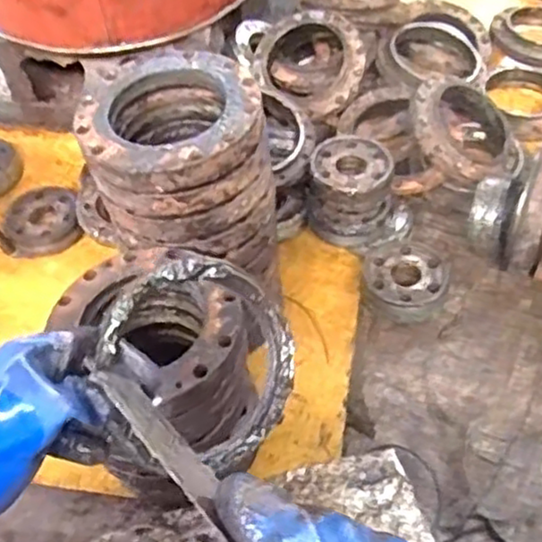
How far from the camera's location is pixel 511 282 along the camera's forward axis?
3.320 feet

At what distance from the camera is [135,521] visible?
79.6cm

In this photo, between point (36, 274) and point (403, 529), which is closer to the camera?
point (403, 529)

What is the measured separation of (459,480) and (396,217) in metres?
0.40

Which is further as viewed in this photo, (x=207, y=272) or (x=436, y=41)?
(x=436, y=41)

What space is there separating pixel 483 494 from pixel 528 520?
5.5 cm

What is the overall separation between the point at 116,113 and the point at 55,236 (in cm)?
38.1

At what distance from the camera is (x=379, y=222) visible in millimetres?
1008

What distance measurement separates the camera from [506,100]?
128.3 cm

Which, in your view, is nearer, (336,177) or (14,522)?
(14,522)

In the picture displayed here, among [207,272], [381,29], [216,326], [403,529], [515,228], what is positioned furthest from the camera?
[381,29]

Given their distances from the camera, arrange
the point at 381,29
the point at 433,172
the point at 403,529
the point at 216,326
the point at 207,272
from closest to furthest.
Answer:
the point at 207,272
the point at 216,326
the point at 403,529
the point at 433,172
the point at 381,29

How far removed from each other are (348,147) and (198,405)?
54.2 cm

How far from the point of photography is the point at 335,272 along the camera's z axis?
3.421 ft

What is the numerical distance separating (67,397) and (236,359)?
0.903 ft

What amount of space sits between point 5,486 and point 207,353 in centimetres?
28.2

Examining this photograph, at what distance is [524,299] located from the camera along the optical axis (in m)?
0.99

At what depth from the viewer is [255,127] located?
2.346 feet

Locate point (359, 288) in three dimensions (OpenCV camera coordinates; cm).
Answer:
(13.1, 2.6, 101.5)

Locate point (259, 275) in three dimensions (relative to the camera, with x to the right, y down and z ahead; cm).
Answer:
(-1.4, 0.5, 86.7)

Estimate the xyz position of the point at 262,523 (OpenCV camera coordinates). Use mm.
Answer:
(-4, 109, 297)

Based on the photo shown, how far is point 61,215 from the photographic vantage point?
109.9 cm

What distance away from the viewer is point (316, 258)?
1064 mm
